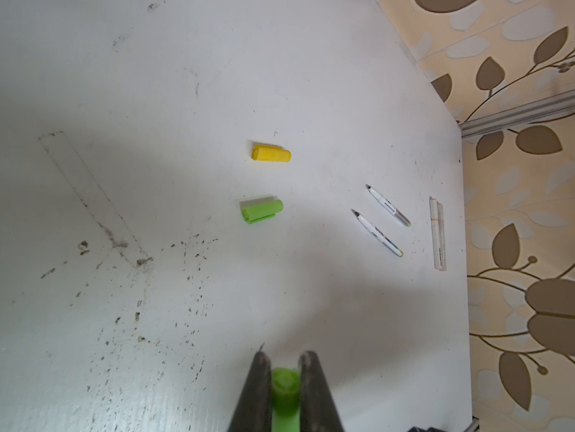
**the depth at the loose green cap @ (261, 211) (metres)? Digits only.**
0.229

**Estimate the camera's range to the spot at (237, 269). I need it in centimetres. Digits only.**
21.7

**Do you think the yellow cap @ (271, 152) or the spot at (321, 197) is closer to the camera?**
yellow cap @ (271, 152)

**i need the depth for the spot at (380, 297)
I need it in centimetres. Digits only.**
37.1

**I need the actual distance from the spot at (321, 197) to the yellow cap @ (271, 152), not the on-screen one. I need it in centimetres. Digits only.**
8.6

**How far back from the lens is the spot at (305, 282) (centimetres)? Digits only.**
27.1

